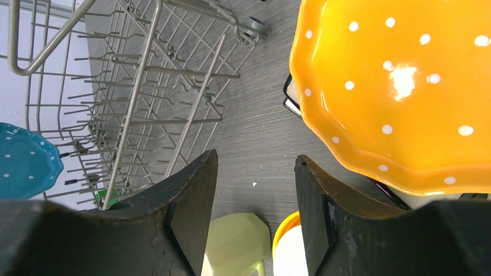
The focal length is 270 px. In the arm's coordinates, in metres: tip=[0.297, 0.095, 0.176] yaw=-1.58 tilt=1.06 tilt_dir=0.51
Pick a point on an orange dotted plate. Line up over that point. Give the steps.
Orange dotted plate: at (417, 78)
Where the gripper would land: (332, 147)
Error right in the image ≈ 0.060 m
Error up in the image ≈ 0.053 m
Image right, in the arm's axes = (cos(yaw), sin(yaw)) = (cos(-1.58), sin(-1.58)) = (-0.009, -1.000)
Image up, in the arm's axes = (-sin(yaw), cos(yaw)) = (1.000, -0.009)
Move = error right · image right + error up · image up = 0.060 · (-0.009, -1.000) + 0.053 · (1.000, -0.009) = (0.052, -0.060) m
New position = tip + move = (0.297, 0.095) + (0.052, -0.060) = (0.349, 0.035) m
Distance to move = √(0.052² + (-0.060)²) = 0.079 m
Lined up to begin with (within 0.02 m)? 0.079 ≥ 0.02, so no
